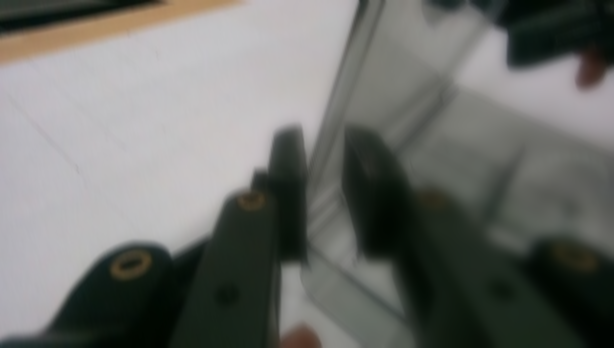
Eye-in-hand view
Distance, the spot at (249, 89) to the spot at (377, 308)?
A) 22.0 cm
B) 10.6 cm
A

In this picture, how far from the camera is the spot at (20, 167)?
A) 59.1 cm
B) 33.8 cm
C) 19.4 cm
C

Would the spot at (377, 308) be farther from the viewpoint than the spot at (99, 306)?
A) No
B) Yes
B

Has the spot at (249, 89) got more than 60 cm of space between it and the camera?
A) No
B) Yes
A

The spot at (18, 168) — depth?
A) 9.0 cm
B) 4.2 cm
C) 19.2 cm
C

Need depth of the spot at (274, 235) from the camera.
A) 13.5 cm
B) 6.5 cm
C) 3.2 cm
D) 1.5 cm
B

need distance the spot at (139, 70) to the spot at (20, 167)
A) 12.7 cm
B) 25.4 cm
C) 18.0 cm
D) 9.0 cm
A

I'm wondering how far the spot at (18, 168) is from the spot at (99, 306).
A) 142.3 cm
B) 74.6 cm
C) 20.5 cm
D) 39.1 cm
C

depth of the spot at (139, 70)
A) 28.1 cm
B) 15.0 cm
A

